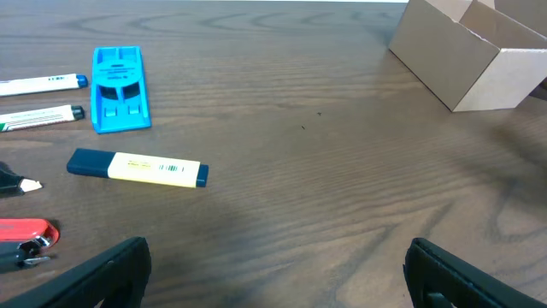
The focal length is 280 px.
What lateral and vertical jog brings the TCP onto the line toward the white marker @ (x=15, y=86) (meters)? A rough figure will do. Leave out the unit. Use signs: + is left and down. (0.27, -0.01)
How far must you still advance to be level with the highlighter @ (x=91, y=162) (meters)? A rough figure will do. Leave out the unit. 0.14
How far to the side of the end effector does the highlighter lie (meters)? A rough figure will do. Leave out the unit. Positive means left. 0.16
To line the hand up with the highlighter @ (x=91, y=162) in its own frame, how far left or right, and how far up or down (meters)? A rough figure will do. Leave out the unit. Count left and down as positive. (0.16, 0.04)
